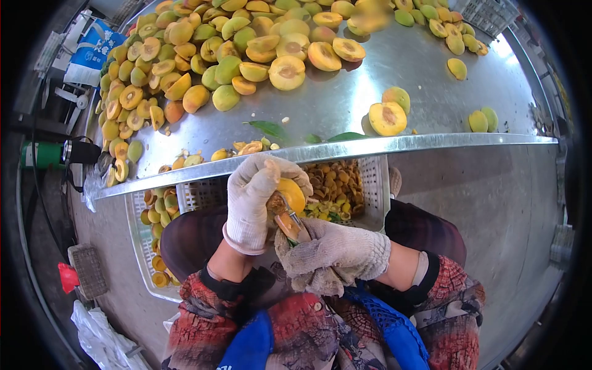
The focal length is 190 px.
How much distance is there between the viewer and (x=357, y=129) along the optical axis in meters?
0.308

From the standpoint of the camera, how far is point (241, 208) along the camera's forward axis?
186 millimetres

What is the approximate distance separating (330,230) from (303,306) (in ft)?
0.400

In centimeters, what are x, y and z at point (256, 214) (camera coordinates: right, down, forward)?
(-3.5, 3.1, 18.8)

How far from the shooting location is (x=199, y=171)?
11.63 inches

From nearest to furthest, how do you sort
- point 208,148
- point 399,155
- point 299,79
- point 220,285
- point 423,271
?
point 423,271 < point 220,285 < point 299,79 < point 208,148 < point 399,155

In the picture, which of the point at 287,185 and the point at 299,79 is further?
the point at 299,79

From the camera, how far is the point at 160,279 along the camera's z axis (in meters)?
0.581

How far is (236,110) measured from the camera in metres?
0.345

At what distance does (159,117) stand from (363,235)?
18.44 inches

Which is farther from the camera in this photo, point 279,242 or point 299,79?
point 299,79

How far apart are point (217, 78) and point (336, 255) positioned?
0.362 m

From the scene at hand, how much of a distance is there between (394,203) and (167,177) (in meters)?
0.563

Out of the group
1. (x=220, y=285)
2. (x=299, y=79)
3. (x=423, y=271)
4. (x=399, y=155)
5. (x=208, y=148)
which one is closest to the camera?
(x=423, y=271)

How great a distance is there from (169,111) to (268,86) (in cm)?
23.9

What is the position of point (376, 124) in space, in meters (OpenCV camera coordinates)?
(0.139, -0.096, 0.275)

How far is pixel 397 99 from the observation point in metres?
0.274

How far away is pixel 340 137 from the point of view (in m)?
0.309

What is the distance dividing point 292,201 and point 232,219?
0.070 metres

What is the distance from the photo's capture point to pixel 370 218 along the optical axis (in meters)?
0.526

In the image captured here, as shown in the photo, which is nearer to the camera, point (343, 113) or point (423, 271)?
point (423, 271)

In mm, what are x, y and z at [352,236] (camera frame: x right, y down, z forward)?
(66, 58, 192)

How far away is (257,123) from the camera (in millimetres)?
335
